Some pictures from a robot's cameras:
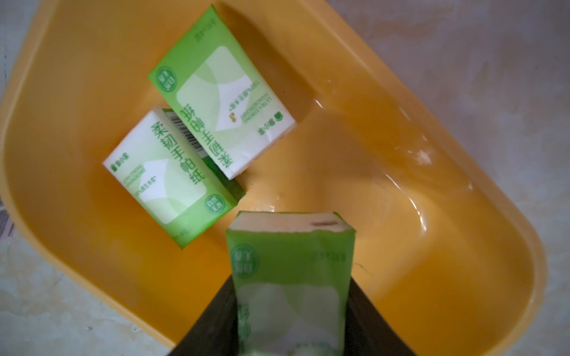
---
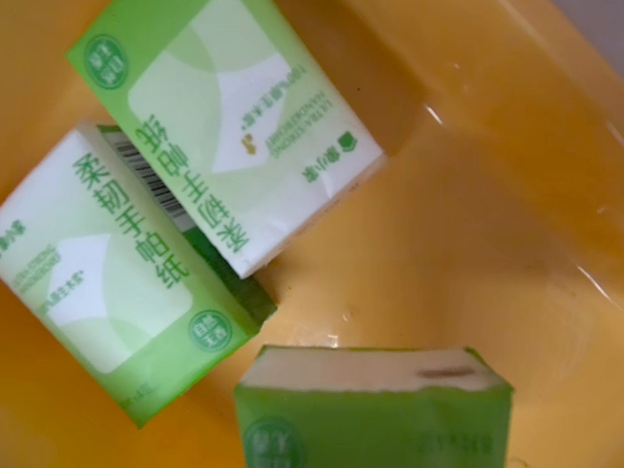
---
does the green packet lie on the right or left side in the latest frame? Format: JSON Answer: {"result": "left"}
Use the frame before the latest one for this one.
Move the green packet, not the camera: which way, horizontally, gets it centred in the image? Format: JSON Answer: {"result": "right"}
